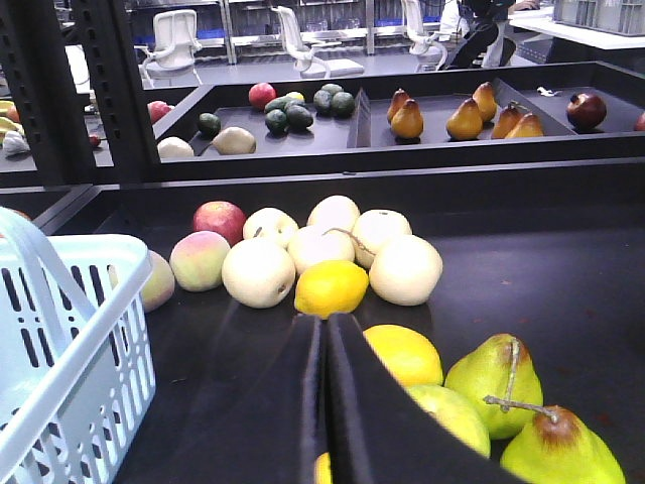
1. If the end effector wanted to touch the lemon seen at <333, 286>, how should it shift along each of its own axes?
right 1.9 cm; down 18.5 cm; forward 38.2 cm
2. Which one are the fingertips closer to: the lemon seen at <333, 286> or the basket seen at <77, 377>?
the basket
